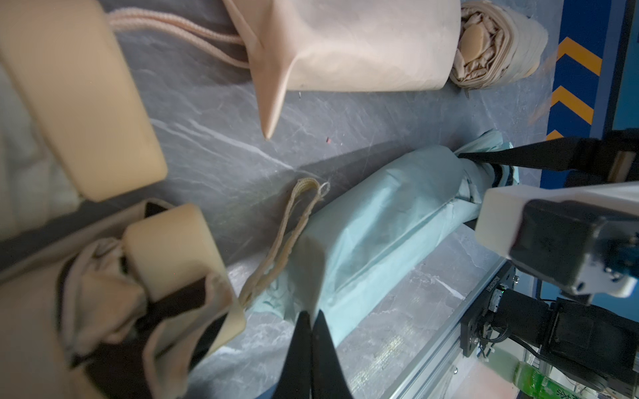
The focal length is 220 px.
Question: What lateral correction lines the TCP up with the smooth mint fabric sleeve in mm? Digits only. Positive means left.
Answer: -56

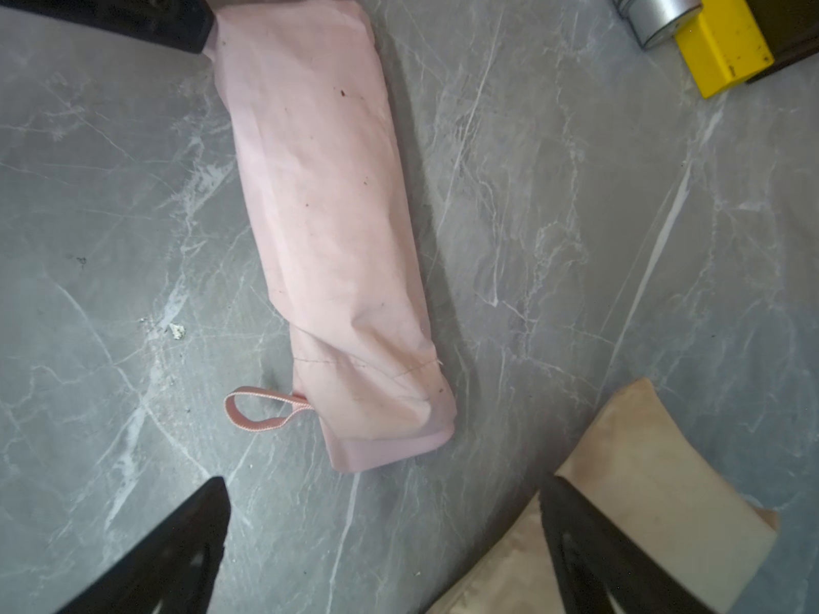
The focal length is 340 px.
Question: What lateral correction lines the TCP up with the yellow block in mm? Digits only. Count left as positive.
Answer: -173

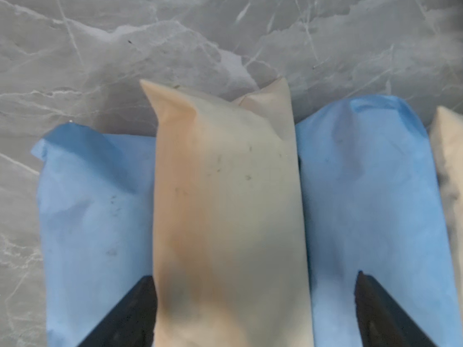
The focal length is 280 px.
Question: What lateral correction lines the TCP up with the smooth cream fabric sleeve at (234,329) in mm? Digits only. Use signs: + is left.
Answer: 9

